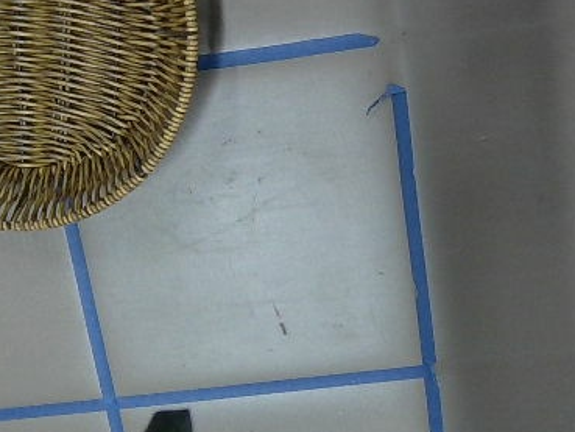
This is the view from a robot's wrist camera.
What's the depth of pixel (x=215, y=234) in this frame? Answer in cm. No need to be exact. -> 51
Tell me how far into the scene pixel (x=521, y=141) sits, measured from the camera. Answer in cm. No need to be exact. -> 47
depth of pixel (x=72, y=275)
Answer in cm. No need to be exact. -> 53
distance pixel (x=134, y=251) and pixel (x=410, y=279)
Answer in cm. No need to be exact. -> 19
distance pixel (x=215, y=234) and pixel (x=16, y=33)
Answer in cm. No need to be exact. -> 18
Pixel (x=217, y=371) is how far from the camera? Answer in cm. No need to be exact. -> 54
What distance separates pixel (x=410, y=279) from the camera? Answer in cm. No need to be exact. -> 51
